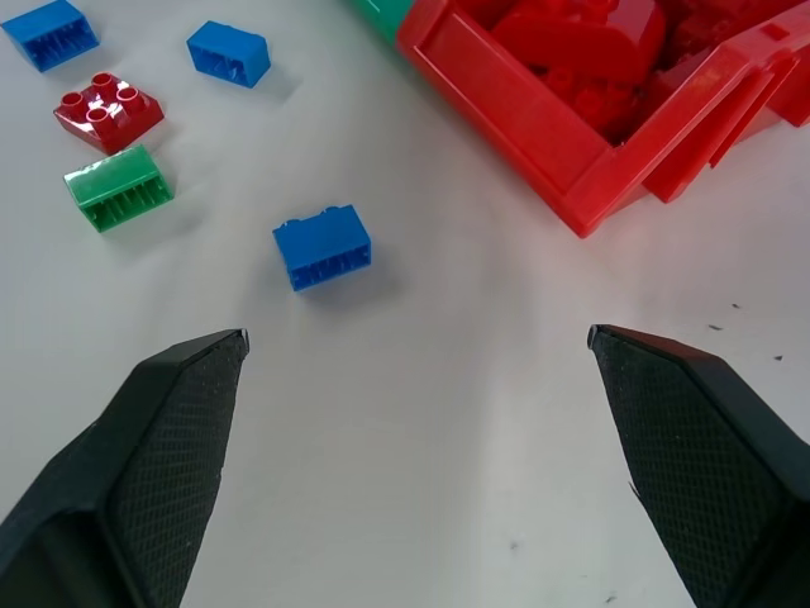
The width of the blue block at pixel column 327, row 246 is 3.2 centimetres.
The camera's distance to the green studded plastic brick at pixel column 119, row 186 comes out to 19.9 centimetres.
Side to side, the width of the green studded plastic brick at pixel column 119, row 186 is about 3.3 centimetres.
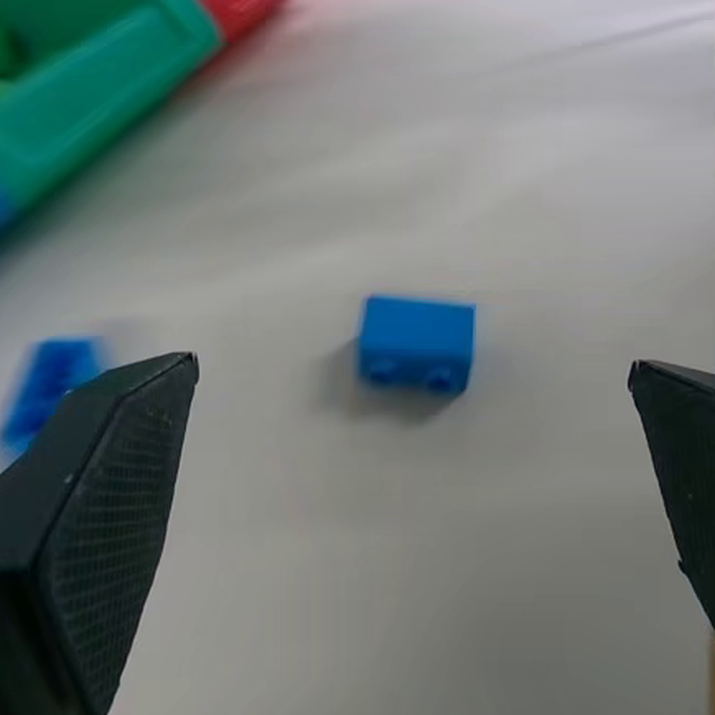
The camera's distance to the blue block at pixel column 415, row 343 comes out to 17.5 centimetres.
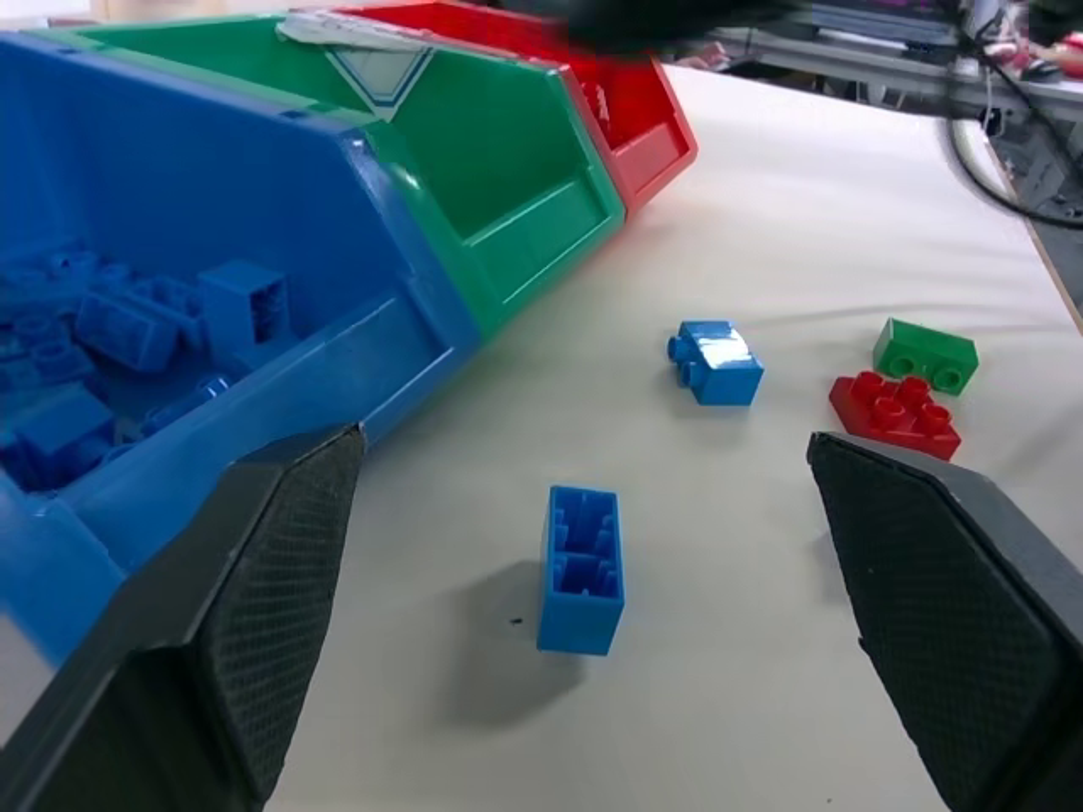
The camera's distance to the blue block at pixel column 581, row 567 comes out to 14.6 centimetres.
